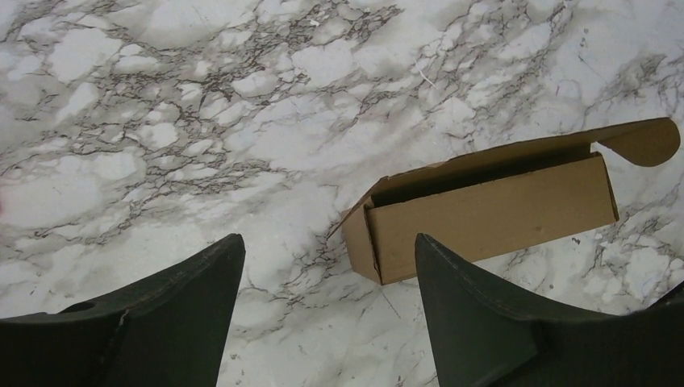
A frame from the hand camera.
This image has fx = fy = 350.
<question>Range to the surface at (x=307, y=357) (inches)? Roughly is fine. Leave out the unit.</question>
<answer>11</answer>
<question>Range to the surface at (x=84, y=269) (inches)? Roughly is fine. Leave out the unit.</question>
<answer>11</answer>
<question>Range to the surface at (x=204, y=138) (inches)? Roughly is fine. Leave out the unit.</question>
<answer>12</answer>
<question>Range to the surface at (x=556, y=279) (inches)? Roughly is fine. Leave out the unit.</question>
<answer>13</answer>
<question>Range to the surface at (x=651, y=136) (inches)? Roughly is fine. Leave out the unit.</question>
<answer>8</answer>
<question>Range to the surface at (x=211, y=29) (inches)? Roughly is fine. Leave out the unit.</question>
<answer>12</answer>
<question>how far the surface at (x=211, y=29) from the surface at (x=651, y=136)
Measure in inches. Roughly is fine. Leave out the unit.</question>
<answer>14</answer>
